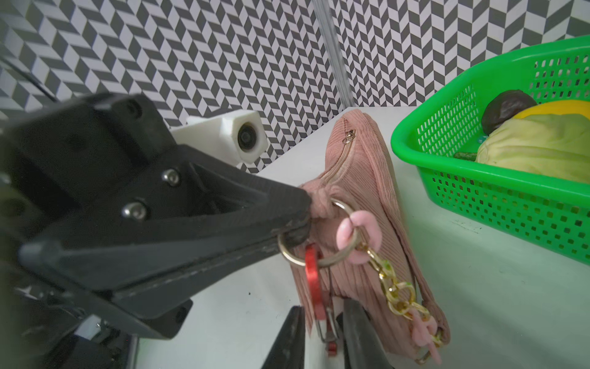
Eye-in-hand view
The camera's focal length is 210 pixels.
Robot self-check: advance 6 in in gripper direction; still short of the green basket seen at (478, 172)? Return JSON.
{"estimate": false}
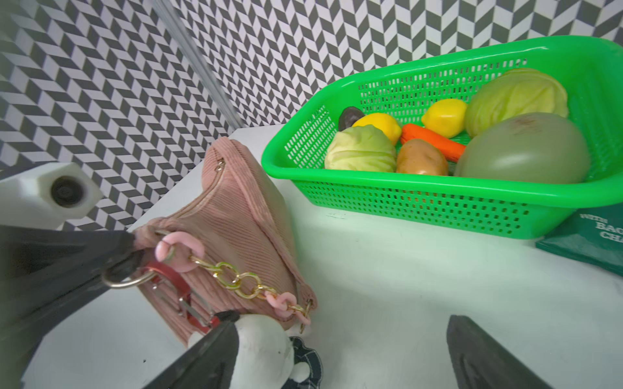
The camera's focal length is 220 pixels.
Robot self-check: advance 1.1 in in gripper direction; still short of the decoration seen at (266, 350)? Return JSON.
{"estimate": false}
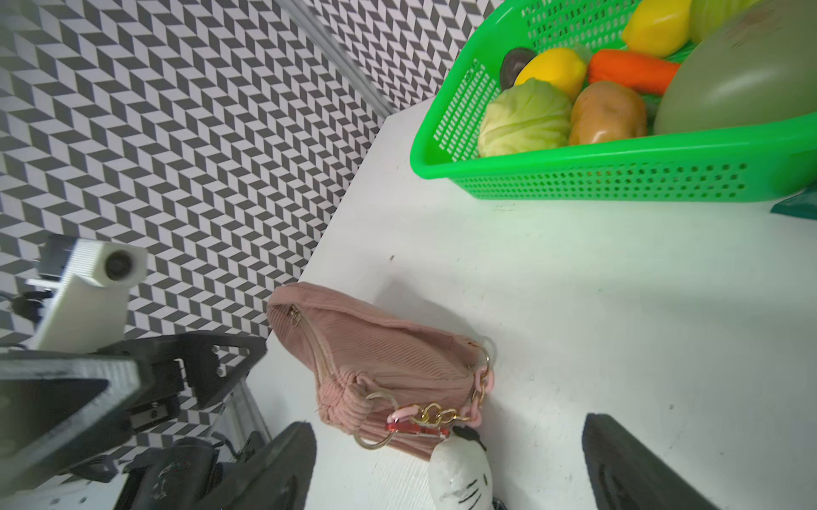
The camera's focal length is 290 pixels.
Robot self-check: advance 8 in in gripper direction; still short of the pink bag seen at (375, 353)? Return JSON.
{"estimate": false}
